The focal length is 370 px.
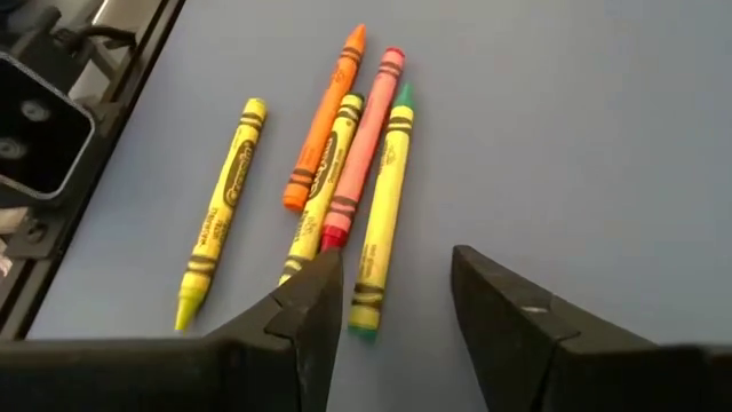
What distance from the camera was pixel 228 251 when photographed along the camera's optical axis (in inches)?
5.25

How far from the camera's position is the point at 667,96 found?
120mm

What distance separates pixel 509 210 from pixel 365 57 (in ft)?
0.296

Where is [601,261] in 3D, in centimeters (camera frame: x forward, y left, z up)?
(10.3, -6.6, -1.6)

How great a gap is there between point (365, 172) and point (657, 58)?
10.7cm

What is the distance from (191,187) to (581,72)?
0.505ft

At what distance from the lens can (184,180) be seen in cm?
15.4

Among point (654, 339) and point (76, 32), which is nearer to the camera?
point (654, 339)

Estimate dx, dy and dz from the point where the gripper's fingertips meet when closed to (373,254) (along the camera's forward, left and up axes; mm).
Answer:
(3, 8, 3)

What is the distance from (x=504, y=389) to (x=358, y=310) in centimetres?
4.2

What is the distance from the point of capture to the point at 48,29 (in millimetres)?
161

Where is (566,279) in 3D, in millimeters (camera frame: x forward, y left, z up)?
(103, -56, -21)

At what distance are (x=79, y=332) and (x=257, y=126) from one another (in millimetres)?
99

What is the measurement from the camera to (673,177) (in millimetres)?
108

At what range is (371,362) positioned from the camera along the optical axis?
106mm

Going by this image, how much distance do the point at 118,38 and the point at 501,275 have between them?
23.2cm

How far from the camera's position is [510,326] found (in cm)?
7.5

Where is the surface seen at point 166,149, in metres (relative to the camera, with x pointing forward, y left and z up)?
(0.165, 0.088, 0.024)

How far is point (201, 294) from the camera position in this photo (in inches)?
4.79

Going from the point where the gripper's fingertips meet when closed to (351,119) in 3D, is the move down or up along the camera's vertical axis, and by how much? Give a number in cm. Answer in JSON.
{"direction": "up", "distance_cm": 4.9}

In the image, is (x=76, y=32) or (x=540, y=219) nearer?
(x=540, y=219)

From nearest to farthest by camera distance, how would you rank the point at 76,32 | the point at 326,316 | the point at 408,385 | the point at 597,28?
the point at 326,316 → the point at 408,385 → the point at 597,28 → the point at 76,32

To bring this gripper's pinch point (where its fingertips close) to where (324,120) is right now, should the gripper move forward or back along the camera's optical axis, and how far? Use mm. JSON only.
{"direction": "forward", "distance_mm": 30}

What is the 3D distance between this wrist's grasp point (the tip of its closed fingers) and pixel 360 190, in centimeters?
3.0

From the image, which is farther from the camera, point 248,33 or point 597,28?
point 248,33

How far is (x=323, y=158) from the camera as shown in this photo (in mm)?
131

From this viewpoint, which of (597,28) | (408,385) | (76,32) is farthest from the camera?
(76,32)
